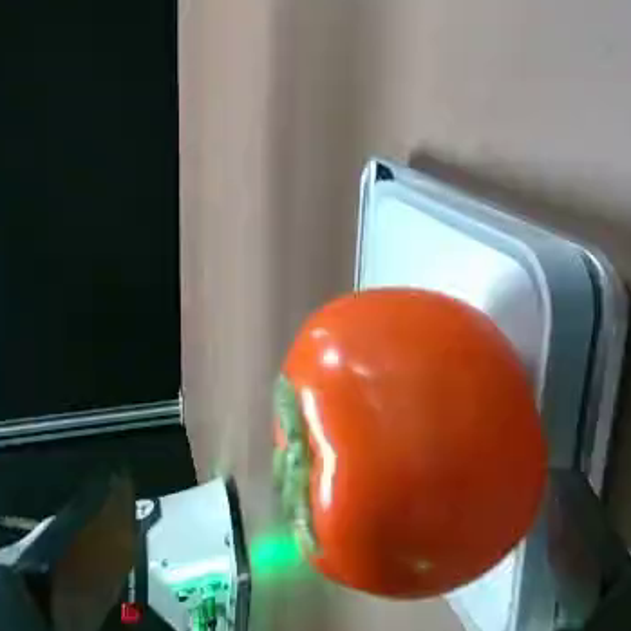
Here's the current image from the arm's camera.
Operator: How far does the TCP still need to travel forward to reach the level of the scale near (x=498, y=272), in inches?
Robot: 2.6
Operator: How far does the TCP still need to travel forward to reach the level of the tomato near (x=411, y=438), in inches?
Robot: 0.3
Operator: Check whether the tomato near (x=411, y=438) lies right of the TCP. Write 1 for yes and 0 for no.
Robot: 1
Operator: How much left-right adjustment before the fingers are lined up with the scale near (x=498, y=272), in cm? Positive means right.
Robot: 4.4
